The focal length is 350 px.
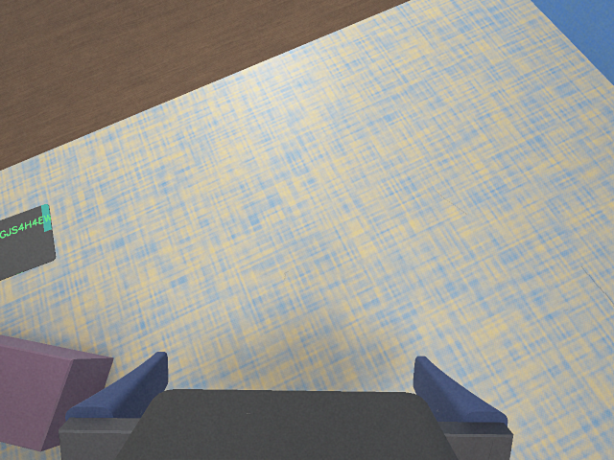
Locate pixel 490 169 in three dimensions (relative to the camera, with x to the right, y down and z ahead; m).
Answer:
(0.147, -0.049, 0.282)

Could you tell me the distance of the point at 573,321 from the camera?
0.790ft

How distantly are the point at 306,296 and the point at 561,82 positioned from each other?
0.285 m

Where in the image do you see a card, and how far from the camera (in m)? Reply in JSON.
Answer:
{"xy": [26, 241], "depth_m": 0.291}

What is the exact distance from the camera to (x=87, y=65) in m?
1.208

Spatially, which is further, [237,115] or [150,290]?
[237,115]

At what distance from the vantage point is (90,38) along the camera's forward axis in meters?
1.249

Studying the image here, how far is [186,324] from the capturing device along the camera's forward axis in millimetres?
260

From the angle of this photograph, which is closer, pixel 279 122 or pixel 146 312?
pixel 146 312

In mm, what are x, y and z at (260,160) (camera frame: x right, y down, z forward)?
(-40, -60, 301)

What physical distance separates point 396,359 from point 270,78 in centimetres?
26.5

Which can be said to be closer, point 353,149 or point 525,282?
point 525,282

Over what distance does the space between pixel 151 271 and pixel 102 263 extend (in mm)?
42

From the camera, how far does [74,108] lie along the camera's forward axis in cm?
115.1

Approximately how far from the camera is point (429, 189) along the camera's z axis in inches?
11.04

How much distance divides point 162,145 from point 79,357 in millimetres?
182

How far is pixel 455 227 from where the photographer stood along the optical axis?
0.881 feet

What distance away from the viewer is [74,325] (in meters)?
0.266

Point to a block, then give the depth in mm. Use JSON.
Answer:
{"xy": [43, 389], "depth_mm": 210}
